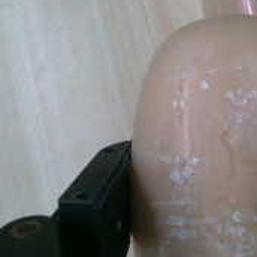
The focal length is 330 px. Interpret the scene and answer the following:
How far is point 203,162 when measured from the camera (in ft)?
0.221

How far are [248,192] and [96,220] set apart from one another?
0.102ft

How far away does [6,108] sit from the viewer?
0.585 ft

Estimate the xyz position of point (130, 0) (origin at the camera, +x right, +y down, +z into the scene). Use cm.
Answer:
(0.2, -6.4, 17.0)

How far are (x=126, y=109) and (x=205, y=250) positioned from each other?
108mm

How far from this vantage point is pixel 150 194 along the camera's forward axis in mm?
75

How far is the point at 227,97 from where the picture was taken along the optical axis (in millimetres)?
67

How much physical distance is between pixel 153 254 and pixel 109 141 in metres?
0.096

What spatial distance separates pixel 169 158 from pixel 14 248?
34 mm

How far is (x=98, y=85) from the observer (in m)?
0.171

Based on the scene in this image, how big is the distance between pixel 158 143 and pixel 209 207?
0.060 feet

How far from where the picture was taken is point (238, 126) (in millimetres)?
66

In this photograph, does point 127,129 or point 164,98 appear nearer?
point 164,98

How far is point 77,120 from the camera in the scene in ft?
0.563

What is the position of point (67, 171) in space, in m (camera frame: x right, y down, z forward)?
(-0.029, 0.021, 0.171)

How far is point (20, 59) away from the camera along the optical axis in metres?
0.178

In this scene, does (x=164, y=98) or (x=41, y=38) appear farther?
(x=41, y=38)

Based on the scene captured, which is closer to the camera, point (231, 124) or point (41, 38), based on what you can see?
point (231, 124)

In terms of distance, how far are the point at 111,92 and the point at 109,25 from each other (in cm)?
3.4

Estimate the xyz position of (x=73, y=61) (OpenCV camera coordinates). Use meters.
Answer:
(-0.026, -0.033, 0.174)

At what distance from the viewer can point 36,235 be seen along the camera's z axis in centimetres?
6.7
